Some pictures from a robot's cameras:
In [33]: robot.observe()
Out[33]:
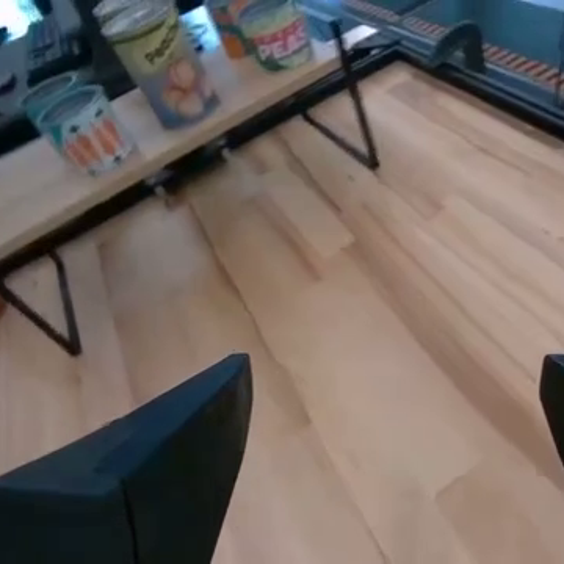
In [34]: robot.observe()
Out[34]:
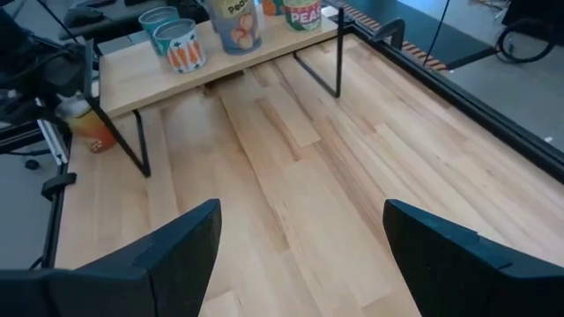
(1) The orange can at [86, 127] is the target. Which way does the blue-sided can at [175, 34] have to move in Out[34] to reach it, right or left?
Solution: Left.
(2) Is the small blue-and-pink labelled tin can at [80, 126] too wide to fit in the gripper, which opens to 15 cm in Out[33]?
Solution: No.
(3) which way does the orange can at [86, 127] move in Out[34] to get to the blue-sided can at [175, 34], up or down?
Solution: Up.
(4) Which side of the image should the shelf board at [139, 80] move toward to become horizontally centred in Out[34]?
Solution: Right.
